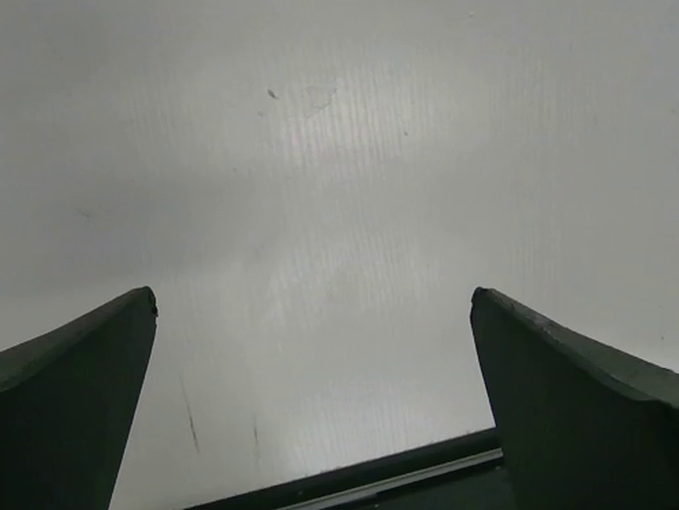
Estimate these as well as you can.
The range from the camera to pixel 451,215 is 0.36 metres.
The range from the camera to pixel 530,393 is 0.11 metres.
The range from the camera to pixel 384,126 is 0.33 metres.
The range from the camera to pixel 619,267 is 0.42 metres.
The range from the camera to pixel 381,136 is 0.34 metres.
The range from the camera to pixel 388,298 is 0.37 metres.
